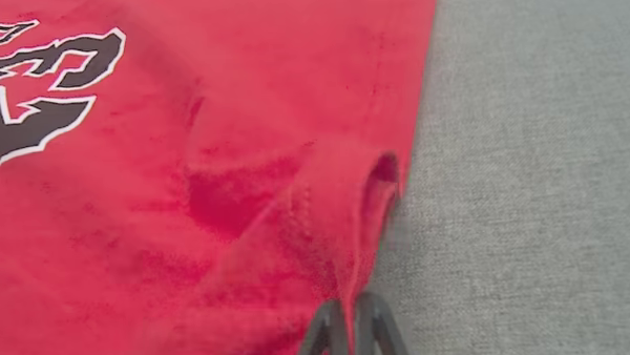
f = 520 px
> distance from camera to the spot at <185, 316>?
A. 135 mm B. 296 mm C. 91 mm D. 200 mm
A
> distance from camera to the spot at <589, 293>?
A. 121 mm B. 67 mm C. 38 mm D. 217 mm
A
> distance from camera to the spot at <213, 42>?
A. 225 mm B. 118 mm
A
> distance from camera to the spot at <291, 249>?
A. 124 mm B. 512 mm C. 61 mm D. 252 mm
A
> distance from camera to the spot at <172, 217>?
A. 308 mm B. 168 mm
B
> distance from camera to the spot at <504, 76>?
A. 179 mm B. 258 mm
A
